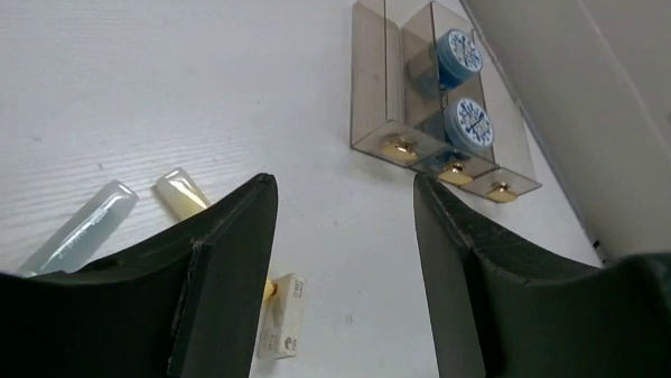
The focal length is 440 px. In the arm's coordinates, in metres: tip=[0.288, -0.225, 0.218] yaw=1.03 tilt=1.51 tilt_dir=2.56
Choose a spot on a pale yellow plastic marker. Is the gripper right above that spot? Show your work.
Pale yellow plastic marker: pixel (175, 189)
Where the gripper would land: (170, 304)
Error right in the picture: about -0.017 m
Error up in the picture: about 0.077 m
Picture right, in the arm's axes = (cos(yaw), sin(yaw)) = (cos(1.03), sin(1.03)) = (0.515, 0.857)
Picture up, in the arm's axes = (-sin(yaw), cos(yaw)) = (-0.857, 0.515)
Move = error right * picture right + error up * picture up = -0.017 * (0.515, 0.857) + 0.077 * (-0.857, 0.515) = (-0.075, 0.025) m
Target = tip + move = (0.288, -0.225) + (-0.075, 0.025) = (0.213, -0.200) m
Distance to move = sqrt((-0.075)^2 + 0.025^2) = 0.079 m
Lined up (within 0.02 m)? 0.079 >= 0.02, so no
